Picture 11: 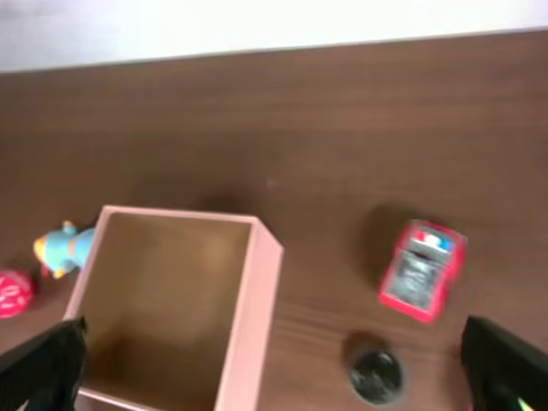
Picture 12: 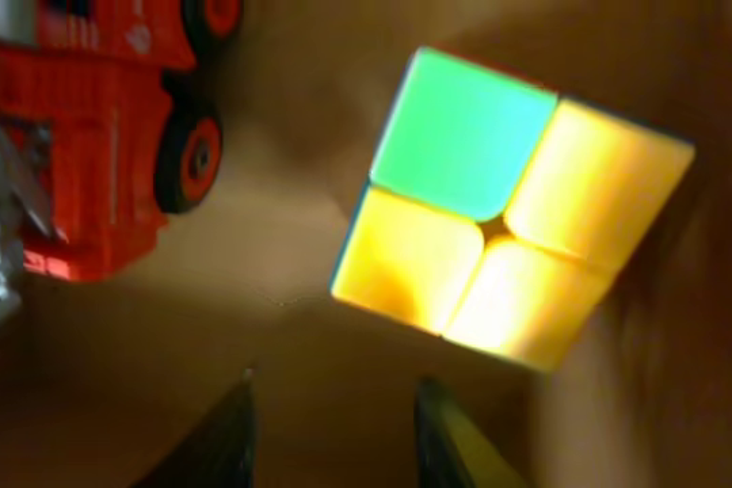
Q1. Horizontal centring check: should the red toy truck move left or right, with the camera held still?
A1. right

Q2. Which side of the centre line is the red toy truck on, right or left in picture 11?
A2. right

